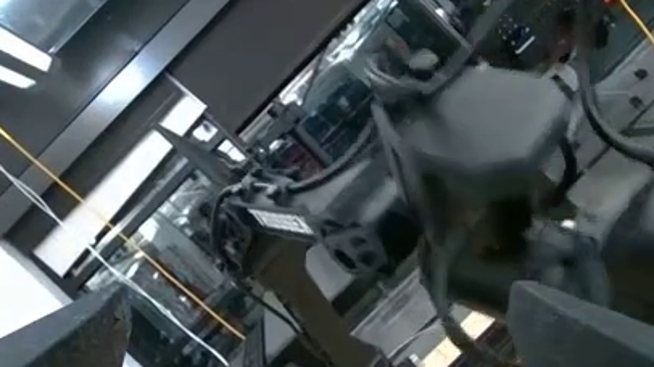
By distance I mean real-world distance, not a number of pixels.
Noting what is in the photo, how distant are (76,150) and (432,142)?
11.746ft

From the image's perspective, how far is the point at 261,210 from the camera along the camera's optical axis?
441 millimetres

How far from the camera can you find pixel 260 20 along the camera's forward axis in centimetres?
353.6

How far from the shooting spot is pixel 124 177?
11.363ft

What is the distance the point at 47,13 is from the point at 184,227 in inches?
64.59

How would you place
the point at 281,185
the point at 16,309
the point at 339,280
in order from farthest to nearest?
1. the point at 16,309
2. the point at 339,280
3. the point at 281,185

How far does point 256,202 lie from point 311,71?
3.301 metres

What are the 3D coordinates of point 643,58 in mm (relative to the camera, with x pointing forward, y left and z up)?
(3531, -1985, 782)

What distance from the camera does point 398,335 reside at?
316.7cm

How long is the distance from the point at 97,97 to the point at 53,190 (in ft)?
2.319

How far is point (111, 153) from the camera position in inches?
135.72

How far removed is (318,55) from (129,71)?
1.281 metres

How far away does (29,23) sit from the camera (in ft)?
10.468

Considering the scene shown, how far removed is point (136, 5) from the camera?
134.82 inches

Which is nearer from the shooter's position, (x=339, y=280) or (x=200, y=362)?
(x=339, y=280)

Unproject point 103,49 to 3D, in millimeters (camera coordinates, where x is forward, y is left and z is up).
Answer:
(3402, 1491, 897)

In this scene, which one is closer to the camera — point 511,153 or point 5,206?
point 511,153

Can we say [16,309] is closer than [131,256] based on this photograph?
Yes

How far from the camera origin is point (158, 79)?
3.471 meters

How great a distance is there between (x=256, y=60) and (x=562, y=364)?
359.4 cm

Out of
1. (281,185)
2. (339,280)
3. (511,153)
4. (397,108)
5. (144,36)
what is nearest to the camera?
(511,153)

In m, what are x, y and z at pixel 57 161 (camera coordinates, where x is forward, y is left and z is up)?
(3.371, 1.821, 0.149)

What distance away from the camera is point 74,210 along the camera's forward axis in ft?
11.258
